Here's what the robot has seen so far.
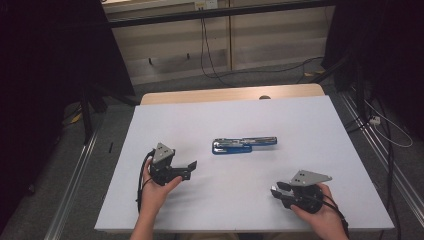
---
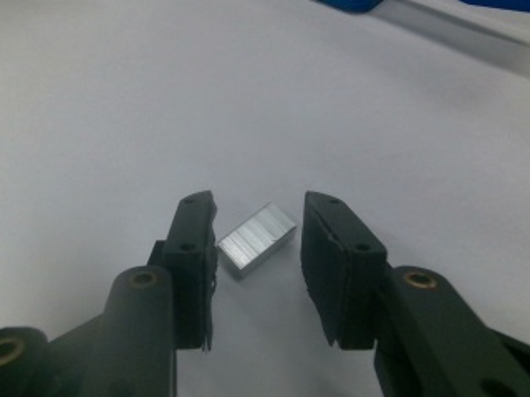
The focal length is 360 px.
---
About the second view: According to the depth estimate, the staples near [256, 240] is 11.6 cm from the camera.
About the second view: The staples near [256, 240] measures 1.4 cm across.
